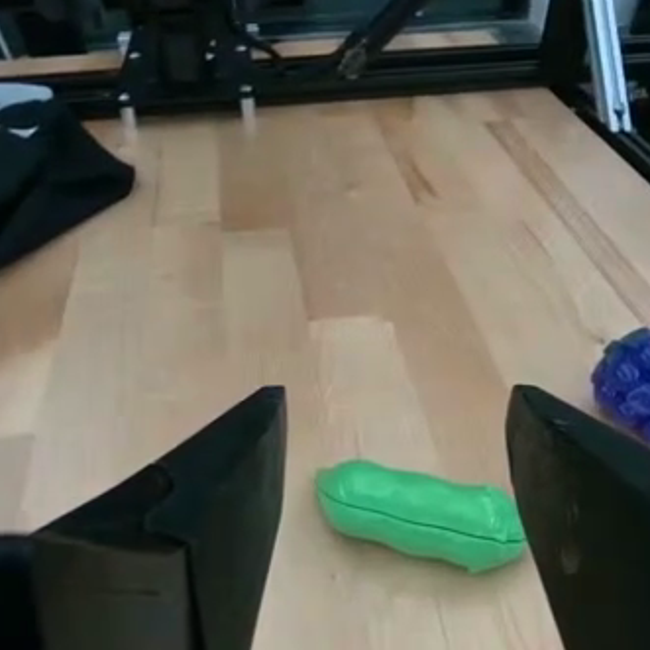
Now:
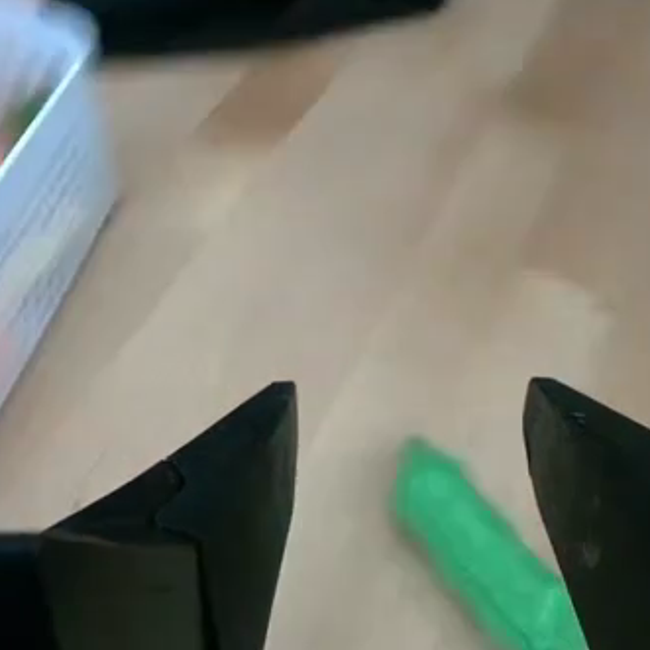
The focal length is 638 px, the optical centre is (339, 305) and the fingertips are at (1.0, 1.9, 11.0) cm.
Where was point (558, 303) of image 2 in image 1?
[348, 332]
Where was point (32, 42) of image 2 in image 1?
out of view
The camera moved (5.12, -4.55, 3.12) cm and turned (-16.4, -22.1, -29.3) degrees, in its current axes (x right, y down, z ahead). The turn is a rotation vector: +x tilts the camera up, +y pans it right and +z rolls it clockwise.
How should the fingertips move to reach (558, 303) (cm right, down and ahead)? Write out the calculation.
Match in image 1: (348, 332)
Lens distortion: small
Corrected for the turn = (348, 332) rotated by (16.4, 22.1, 29.3) degrees = (636, 216)
Shift in y = 216 − 303 = -87 px
Pixels from centre = 216 − 305 = -89 px
Depth = (focal length × move down − pixels from centre × move ahead) / shift = (638 × (-4.55) − (-89) × 3.12) / (-87) = (-2902.9 − (-277.68)) / (-87) = -2625.22 / (-87) = 30.2 cm
Right of the camera = (x − centre x) × depth / focal length = (558 − 339) × 30.2 / 638 = 10.4 cm
Down from the camera = (y − centre y) × depth / focal length = (303 − 305) × 30.2 / 638 = -0.1 cm
From the fingertips = (right, down, depth) − fingertips = (10.4, -0.1, 30.2) − (1.0, 1.9, 11.0) = (9.4, -2.0, 19.2) cm
Would the fingertips close on that exact spot? no
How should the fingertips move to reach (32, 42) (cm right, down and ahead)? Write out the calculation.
Match in image 1: out of view, so can't triangulate
Depth ≈ 26.3 cm
Right of the camera ≈ -12.8 cm
Down from the camera ≈ -11.0 cm
From the fingertips = (right, down, depth) − fingertips = (-12.8, -11.0, 26.3) − (1.0, 1.9, 11.0) = (-13.8, -12.9, 15.3) cm
Would the fingertips close on that exact spot? no
